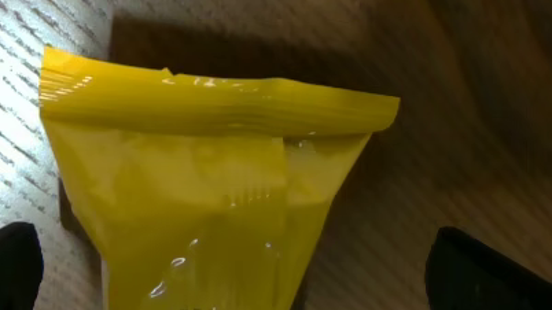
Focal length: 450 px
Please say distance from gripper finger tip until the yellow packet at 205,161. The fingertips are 2.8 centimeters from the yellow packet at 205,161.
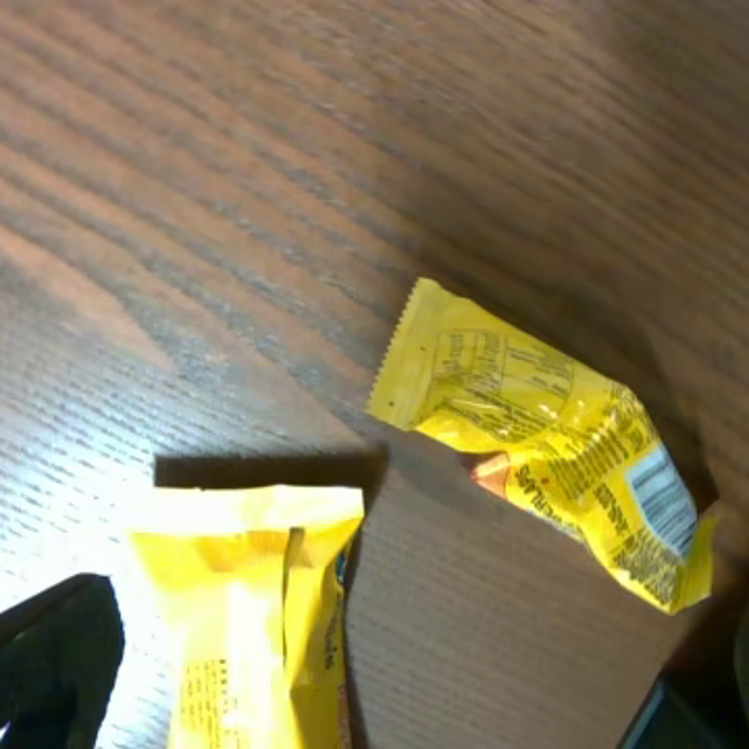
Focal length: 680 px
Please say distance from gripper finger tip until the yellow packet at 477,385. The fingertips are 7.8 centimeters from the yellow packet at 477,385.
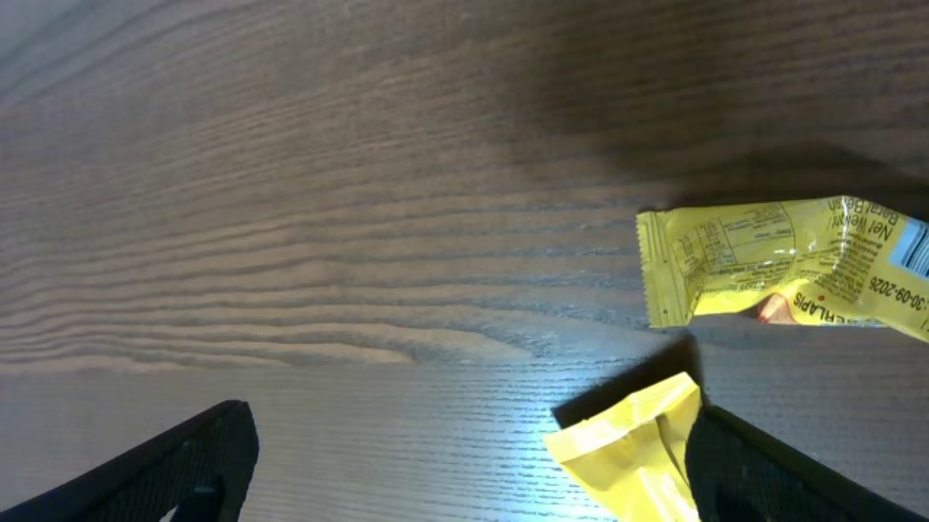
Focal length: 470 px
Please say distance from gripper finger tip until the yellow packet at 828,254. The fingertips are 13.1 centimeters from the yellow packet at 828,254.
